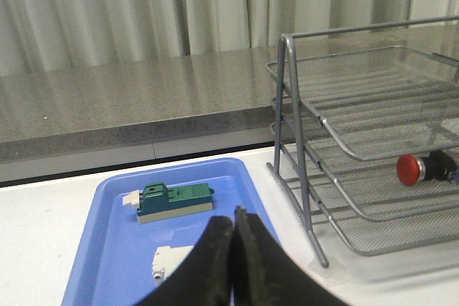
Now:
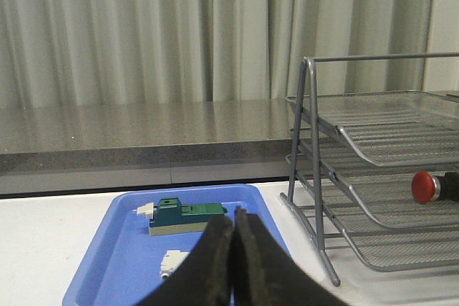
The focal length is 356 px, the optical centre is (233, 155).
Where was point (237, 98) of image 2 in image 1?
[216, 49]
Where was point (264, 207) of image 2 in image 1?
[250, 183]
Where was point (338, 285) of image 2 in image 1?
[327, 266]
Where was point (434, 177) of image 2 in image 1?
[419, 159]
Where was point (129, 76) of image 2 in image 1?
[97, 34]
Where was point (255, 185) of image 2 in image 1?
[240, 157]
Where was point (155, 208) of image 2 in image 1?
[141, 195]
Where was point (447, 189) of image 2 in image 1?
[432, 169]
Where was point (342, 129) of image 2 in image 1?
[324, 120]
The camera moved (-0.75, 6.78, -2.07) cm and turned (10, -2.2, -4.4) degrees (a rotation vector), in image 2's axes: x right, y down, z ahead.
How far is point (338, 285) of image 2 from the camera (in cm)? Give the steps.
Same point in image 1: (327, 266)
Lens distortion: small
With the camera's turn undone = (327, 266) rotated by (-10, 2.2, 4.4) degrees = (338, 349)
Shift in y = 349 - 285 = 64 px
Pixels from centre = 349 - 155 = 194 px
Depth = (focal length * move down - pixels from centre * move ahead) / shift = (356 * 6.78 - 194 * (-2.07)) / 64 = (2413.68 - (-401.58)) / 64 = 2815.26 / 64 = 44.0 cm
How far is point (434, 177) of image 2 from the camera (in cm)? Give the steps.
Same point in image 1: (419, 159)
Lens distortion: small
With the camera's turn undone = (419, 159) rotated by (-10, 2.2, 4.4) degrees = (438, 238)
Shift in y = 238 - 177 = 61 px
Pixels from centre = 238 - 155 = 83 px
Depth = (focal length * move down - pixels from centre * move ahead) / shift = (356 * 6.78 - 83 * (-2.07)) / 61 = (2413.68 - (-171.81)) / 61 = 2585.49 / 61 = 42.4 cm
